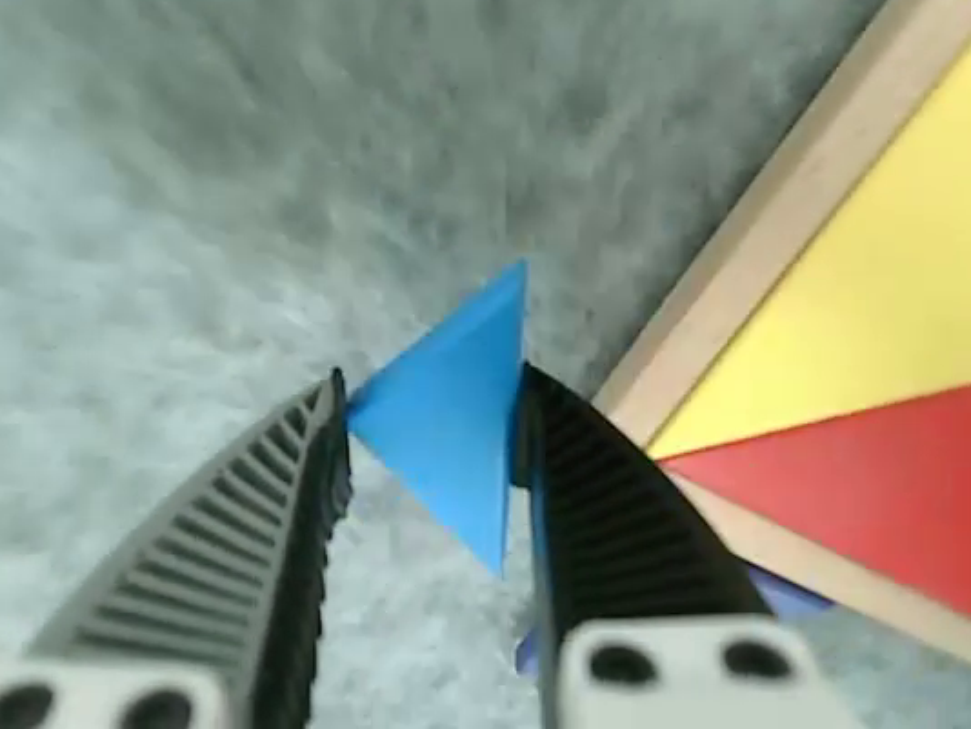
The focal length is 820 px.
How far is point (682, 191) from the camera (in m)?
0.144
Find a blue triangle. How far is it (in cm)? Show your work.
Pixel: (455, 411)
Endpoints: (349, 407), (514, 418)
Size in pixels = √((514 - 349)² + (418 - 407)²) = 165 px
Actual size ≈ 2.6 cm
Distance from the camera = focal length · actual size / size in pixels = 820 · 2.6 / 165 = 12.9 cm
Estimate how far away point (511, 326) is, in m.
0.120
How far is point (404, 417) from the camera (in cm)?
12.6
